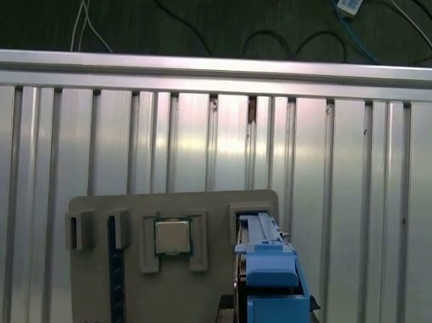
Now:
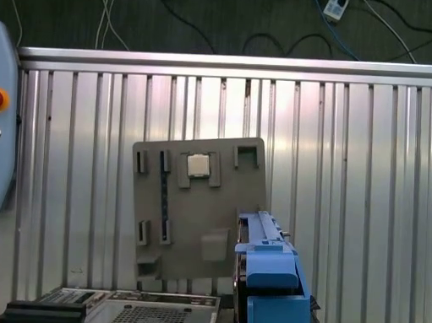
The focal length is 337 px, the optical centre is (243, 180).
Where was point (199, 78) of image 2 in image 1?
[175, 94]
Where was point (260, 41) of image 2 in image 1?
[263, 40]
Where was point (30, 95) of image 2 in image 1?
out of view
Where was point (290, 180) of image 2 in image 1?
[319, 256]
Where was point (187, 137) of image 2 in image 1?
[156, 187]
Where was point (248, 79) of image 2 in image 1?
[253, 96]
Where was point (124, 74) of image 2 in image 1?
[58, 88]
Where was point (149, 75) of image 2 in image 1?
[96, 89]
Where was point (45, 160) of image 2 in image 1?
out of view
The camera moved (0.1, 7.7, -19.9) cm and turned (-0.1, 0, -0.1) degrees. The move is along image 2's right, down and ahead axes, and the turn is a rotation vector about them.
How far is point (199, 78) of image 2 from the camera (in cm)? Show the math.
In image 1: (175, 94)
Lens distortion: small
Without the rotation = (175, 94) rotated by (0.1, 0, 0.1) degrees = (175, 93)
Disparity in x = 175 − 199 = -24 px
Pixels from centre = 175 − 243 = -68 px
Depth = (focal length × move right − pixels from centre × move ahead) ÷ disparity = (337 × 0.1 − (-68) × (-19.9)) ÷ (-24) = (33.7 − 1353.2) ÷ (-24) = -1319.5 ÷ (-24) = 55.0 cm
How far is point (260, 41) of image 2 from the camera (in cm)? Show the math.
In image 1: (263, 40)
Lens distortion: small
Without the rotation = (263, 40) rotated by (0.1, 0, 0.1) degrees = (263, 39)
Disparity in x = 263 − 260 = 3 px, too small to triangulate
Estimated depth ≈ 139.0 cm
